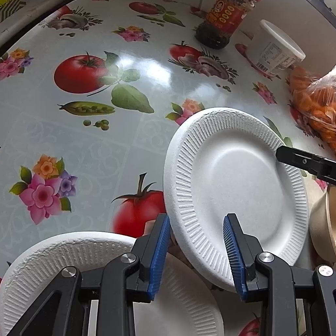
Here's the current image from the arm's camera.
(1) How far away does the white foam plate located at column 235, row 191 sit from the point where this was shot?
[1] 573 mm [2] 1043 mm [3] 314 mm [4] 173 mm
Solution: [4] 173 mm
(2) How far off is the spot at pixel column 270, row 165 from whoever took this picture?
[1] 132 mm [2] 200 mm
Solution: [2] 200 mm
(3) Report the depth value at the spot at pixel column 249, row 117.
[1] 351 mm [2] 197 mm
Solution: [2] 197 mm
(4) How far off is the white foam plate located at column 235, row 191 from the spot at pixel column 217, row 246?
[1] 31 mm [2] 58 mm
Solution: [2] 58 mm
(5) the depth at the spot at pixel column 92, row 24?
[1] 128 mm [2] 455 mm [3] 856 mm [4] 241 mm
Solution: [4] 241 mm
